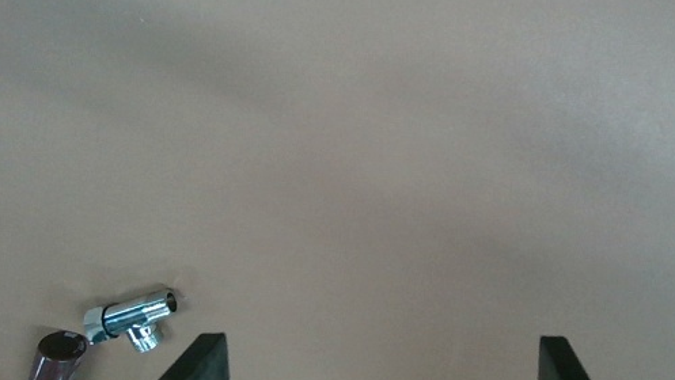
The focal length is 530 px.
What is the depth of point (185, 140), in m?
0.348
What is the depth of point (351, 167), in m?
0.366
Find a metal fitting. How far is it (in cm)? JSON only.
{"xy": [135, 316], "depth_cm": 36.2}
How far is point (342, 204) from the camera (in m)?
0.373
